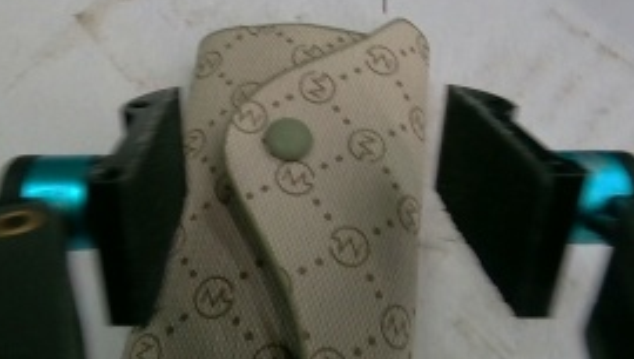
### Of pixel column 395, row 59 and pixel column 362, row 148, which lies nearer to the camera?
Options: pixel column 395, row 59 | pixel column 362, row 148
pixel column 362, row 148

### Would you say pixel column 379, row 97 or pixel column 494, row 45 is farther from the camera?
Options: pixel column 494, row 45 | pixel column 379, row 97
pixel column 494, row 45

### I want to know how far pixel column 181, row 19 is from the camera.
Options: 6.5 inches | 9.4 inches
6.5 inches

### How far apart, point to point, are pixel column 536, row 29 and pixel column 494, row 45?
0.6 inches

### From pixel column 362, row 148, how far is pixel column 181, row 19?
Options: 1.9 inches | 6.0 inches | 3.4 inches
3.4 inches

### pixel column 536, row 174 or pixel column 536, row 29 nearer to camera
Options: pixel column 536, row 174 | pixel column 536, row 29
pixel column 536, row 174

